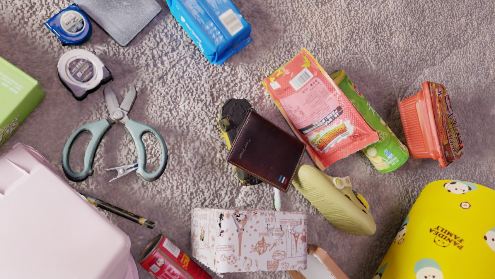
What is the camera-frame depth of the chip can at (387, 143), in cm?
68.6
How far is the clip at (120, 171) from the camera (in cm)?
54.3
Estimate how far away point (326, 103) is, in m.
0.598
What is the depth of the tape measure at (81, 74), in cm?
53.1
